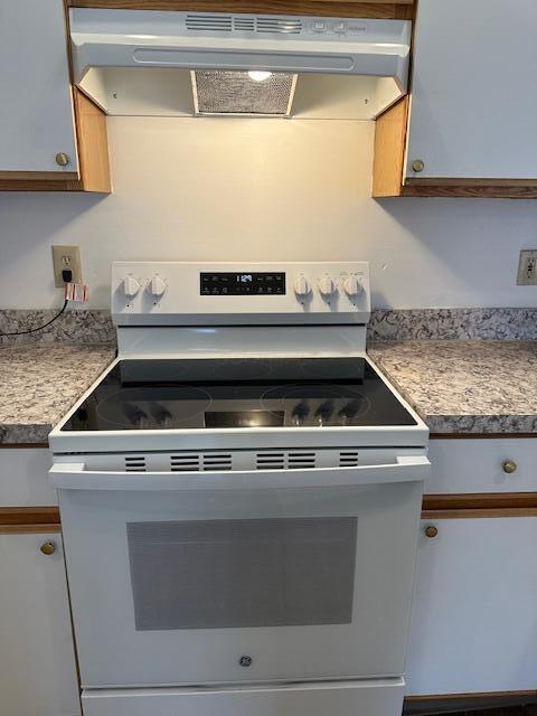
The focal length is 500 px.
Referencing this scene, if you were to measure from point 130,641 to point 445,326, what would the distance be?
4.00 ft

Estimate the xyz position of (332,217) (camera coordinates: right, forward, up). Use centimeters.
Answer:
(19, 149, 42)

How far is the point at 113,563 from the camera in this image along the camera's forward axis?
1013 mm

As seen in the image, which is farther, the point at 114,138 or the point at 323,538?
the point at 114,138

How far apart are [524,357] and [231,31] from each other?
1099mm

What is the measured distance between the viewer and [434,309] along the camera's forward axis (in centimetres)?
157

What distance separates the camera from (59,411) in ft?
3.34

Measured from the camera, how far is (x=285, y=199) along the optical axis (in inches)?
57.7

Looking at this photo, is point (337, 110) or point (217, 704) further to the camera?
point (337, 110)

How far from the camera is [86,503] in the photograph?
3.21 feet

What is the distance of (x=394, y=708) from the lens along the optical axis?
1.15 m

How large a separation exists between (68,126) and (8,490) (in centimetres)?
80

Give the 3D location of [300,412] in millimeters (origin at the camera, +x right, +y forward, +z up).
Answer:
(68, 1067, -116)

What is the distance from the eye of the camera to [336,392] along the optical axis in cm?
119

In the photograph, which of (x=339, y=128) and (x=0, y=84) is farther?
(x=339, y=128)

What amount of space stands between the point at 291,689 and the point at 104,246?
1251mm

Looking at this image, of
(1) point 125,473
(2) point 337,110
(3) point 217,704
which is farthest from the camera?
(2) point 337,110

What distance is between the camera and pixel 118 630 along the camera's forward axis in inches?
41.6

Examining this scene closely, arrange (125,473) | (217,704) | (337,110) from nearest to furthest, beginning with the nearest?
(125,473) < (217,704) < (337,110)

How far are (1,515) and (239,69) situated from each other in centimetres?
107

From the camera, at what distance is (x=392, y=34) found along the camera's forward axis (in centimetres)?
109

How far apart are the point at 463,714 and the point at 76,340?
153 centimetres

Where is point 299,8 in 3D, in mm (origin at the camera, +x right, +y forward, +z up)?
(65, 1057, 743)
